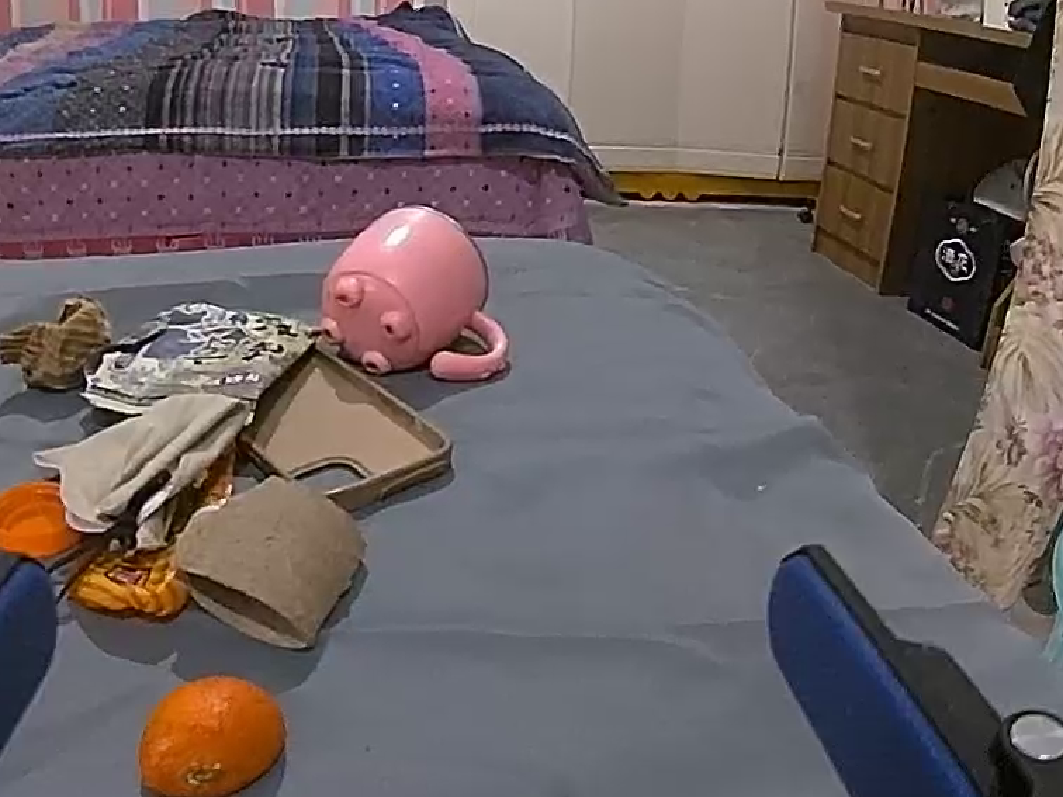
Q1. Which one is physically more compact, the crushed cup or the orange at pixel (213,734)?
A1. The orange

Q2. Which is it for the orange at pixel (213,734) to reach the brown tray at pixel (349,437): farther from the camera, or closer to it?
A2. Farther

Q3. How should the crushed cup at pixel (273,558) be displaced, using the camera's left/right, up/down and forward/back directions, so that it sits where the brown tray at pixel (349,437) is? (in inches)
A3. 0.7 inches right, 0.9 inches up, 4.6 inches forward

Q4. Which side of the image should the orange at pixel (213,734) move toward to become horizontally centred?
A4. Right

